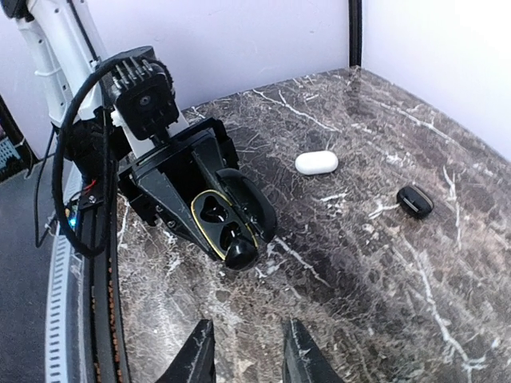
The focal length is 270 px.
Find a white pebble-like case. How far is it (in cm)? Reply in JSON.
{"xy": [313, 163], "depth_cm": 40.3}
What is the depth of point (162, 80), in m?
0.148
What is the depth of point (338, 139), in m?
0.469
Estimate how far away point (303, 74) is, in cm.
75.1
